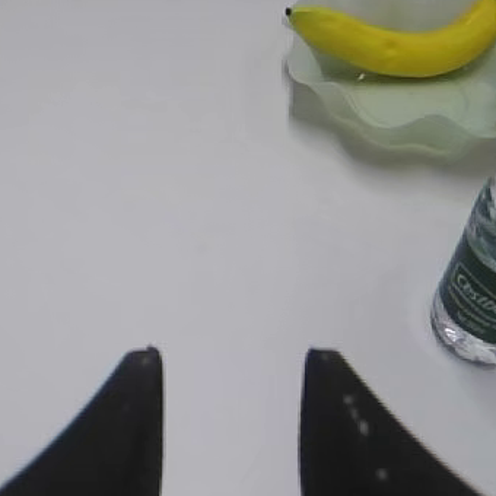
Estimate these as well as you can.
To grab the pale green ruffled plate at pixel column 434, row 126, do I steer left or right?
right
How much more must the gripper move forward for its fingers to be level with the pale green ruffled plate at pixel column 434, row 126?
0.372 meters
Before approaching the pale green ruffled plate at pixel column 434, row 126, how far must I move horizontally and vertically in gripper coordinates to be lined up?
right by 0.142 meters, then down by 0.046 meters
